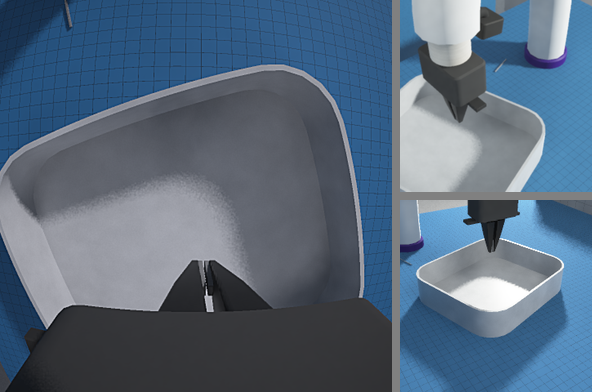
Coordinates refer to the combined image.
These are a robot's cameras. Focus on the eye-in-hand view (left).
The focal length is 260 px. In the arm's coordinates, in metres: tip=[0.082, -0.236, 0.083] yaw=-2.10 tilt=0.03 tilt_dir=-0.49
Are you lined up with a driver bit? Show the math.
Driver bit: at (68, 14)
Going straight down, the gripper lands at: (196, 225)
Error right in the picture ≈ -0.122 m
Error up in the picture ≈ 0.194 m
Picture right, in the arm's axes = (cos(yaw), sin(yaw)) = (cos(-2.10), sin(-2.10)) = (-0.505, -0.863)
Picture up, in the arm's axes = (-sin(yaw), cos(yaw)) = (0.863, -0.505)
Move = error right × picture right + error up × picture up = -0.122 × (-0.505, -0.863) + 0.194 × (0.863, -0.505) = (0.229, 0.007) m
New position = tip + move = (0.082, -0.236) + (0.229, 0.007) = (0.311, -0.229) m
Length of the move = √(0.229² + 0.007²) = 0.229 m
Lined up (within 0.02 m)? 0.229 ≥ 0.02, so no
